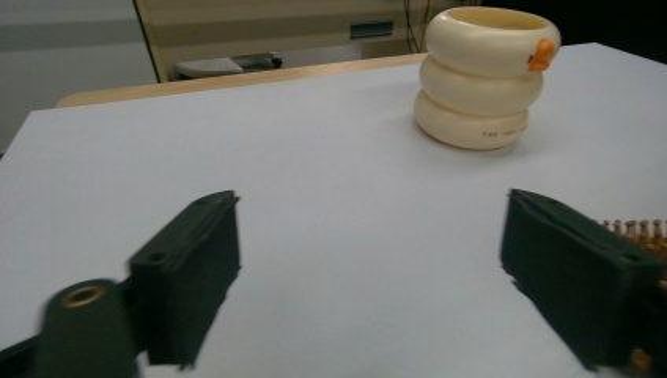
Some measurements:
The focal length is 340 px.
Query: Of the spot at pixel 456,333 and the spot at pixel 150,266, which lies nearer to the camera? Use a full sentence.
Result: Between the spot at pixel 456,333 and the spot at pixel 150,266, the one that comes first in depth is the spot at pixel 150,266.
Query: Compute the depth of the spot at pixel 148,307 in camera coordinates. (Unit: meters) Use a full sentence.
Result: In this image, the depth of the spot at pixel 148,307 is roughly 0.063 m.
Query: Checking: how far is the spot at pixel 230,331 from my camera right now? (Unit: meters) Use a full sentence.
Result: The distance between the lens and the spot at pixel 230,331 is 0.167 m.
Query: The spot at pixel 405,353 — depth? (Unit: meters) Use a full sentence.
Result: The camera sees the spot at pixel 405,353 at a depth of 0.162 m.
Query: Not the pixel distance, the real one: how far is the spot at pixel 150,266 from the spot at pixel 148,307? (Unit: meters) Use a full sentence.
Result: A string stretched from the spot at pixel 150,266 to the spot at pixel 148,307 would measure 0.008 m.
